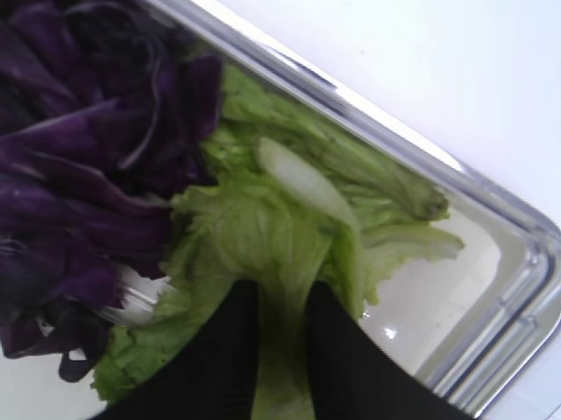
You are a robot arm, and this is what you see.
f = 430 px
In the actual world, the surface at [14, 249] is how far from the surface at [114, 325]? Somewhere around 4.4 cm.
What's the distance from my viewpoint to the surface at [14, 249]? I'd estimate 12.5 cm.
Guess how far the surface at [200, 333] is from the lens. About 8.9 cm from the camera.
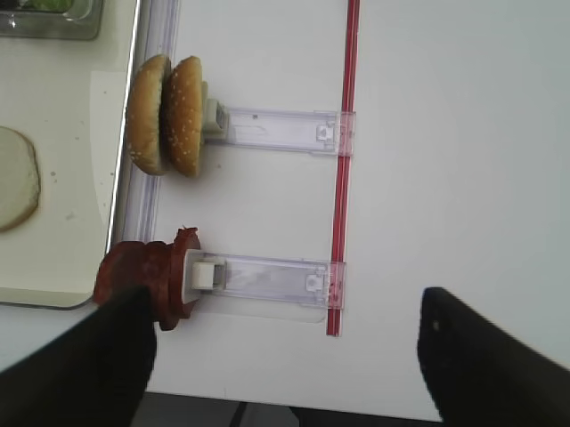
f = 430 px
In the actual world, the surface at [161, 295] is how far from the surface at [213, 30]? Somewhere around 23.8 cm.
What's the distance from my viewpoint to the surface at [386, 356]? I'd estimate 35.2 cm.
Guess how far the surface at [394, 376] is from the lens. About 35.0 cm from the camera.
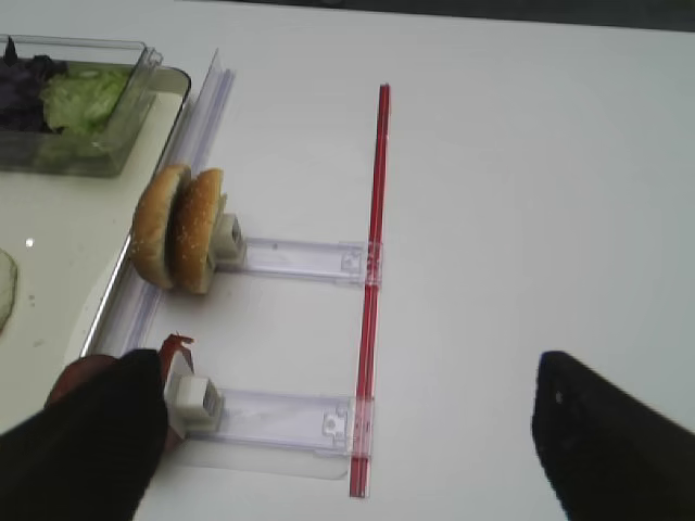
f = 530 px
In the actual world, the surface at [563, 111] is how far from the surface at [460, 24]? Somewhere around 17.4 cm.
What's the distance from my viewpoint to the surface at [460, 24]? I'd estimate 62.6 cm.
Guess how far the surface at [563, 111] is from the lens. About 53.7 cm from the camera.
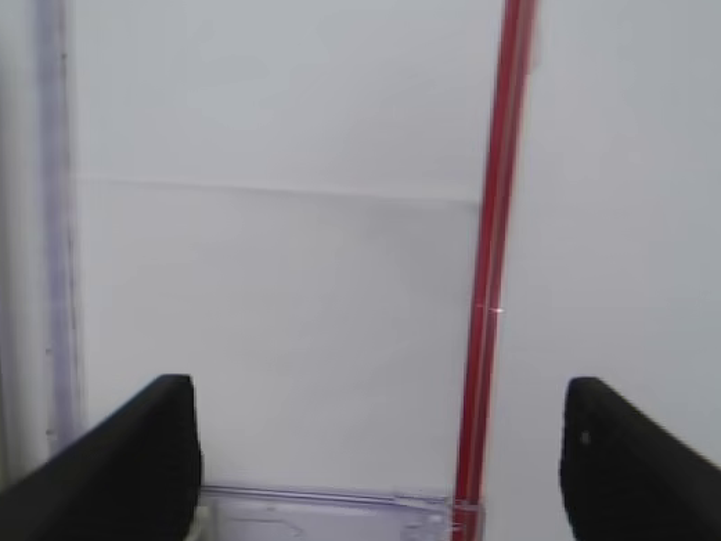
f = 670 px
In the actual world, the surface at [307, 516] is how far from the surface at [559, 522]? Somewhere around 10.3 cm.
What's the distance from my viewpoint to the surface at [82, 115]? I'd estimate 24.9 cm.
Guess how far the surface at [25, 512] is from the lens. About 7.8 cm from the camera.
